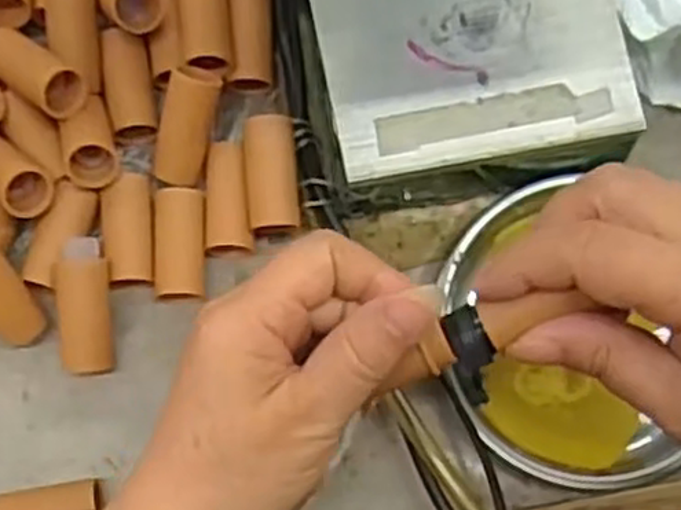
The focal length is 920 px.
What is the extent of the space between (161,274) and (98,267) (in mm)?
26

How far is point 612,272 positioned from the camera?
0.256 meters

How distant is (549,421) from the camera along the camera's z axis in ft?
1.271

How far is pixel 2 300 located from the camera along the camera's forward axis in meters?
0.375

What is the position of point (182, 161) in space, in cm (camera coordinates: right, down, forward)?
(-6.6, -3.7, 39.8)

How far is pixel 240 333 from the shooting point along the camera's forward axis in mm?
272

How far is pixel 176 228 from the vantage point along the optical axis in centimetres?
39.4

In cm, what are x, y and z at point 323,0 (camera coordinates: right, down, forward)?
(-0.6, -10.0, 38.6)

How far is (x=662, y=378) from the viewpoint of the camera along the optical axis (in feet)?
0.870

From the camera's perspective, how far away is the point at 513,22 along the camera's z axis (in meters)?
0.386

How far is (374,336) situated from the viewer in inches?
10.42

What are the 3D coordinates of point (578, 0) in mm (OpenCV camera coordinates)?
(98, -102, 390)

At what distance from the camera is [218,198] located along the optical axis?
398 mm
